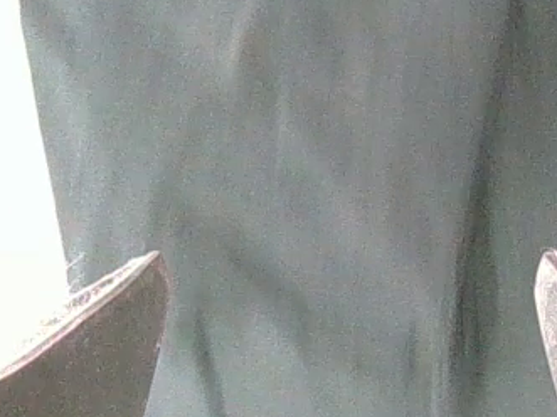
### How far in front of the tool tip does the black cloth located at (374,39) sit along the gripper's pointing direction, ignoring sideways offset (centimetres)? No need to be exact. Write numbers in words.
Eleven centimetres.

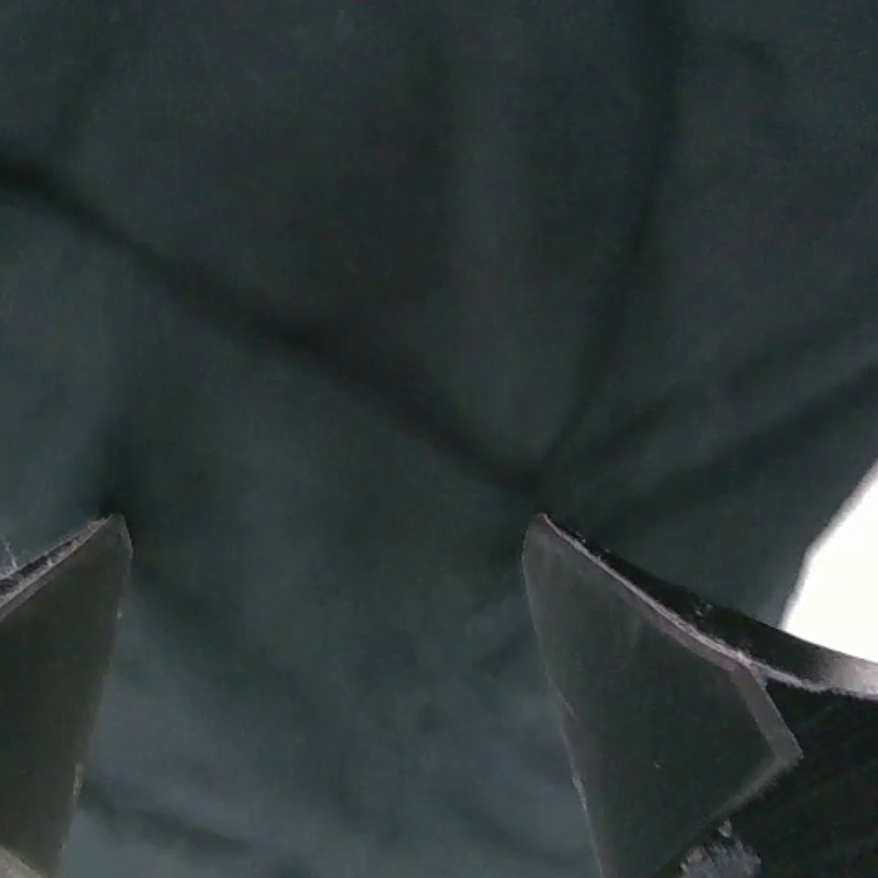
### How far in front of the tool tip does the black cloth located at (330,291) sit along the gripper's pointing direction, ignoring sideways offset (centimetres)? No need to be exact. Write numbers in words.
Three centimetres.

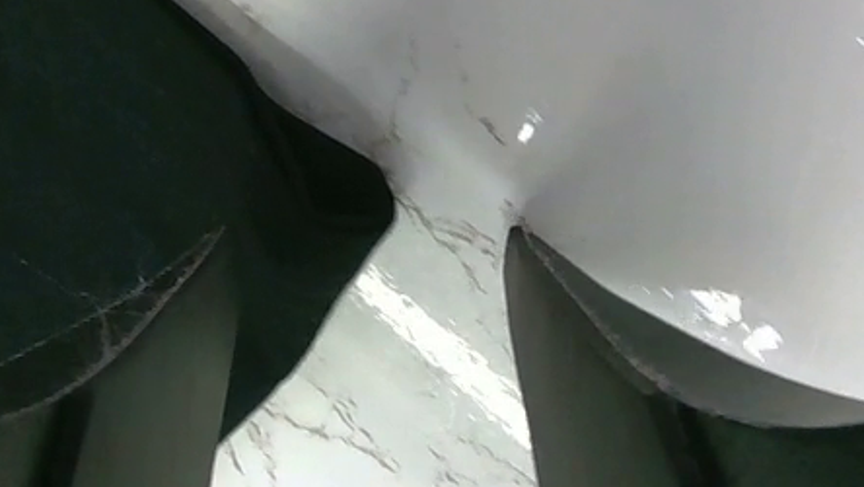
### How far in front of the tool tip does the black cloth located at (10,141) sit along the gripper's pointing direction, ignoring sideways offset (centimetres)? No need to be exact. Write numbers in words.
Five centimetres.

